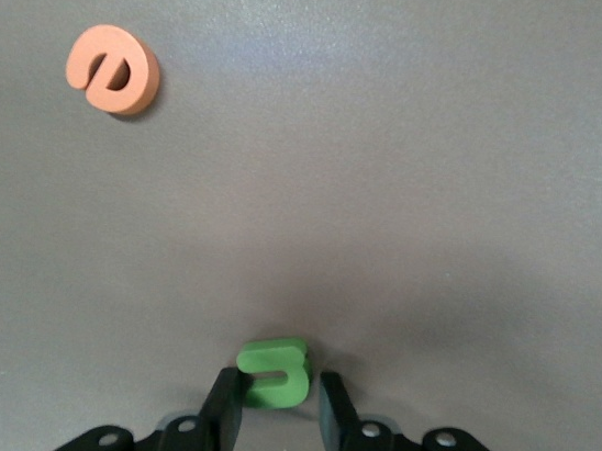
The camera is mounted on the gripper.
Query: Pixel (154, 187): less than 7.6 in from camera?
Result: yep
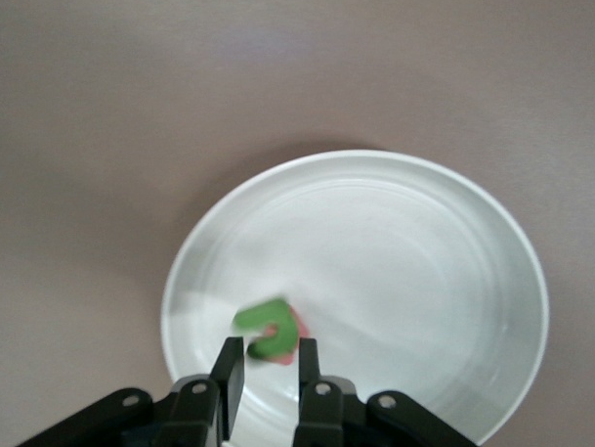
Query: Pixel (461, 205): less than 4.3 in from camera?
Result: nope
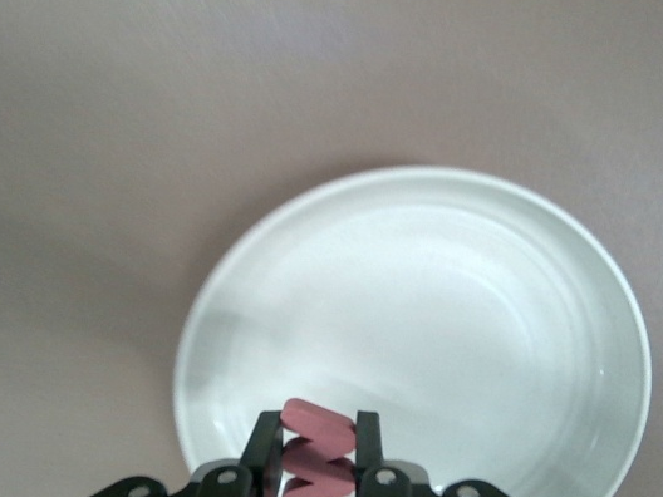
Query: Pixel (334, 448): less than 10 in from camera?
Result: yep
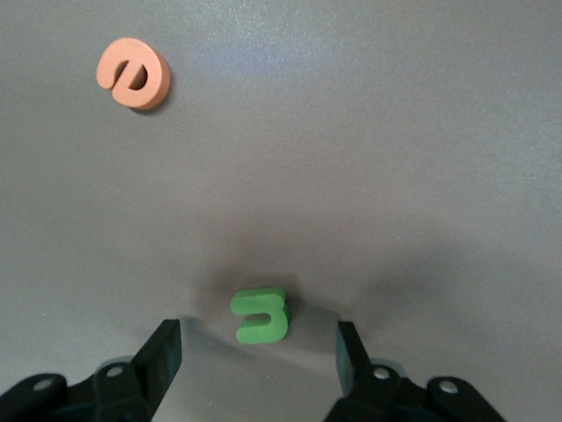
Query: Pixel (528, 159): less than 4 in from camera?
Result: nope
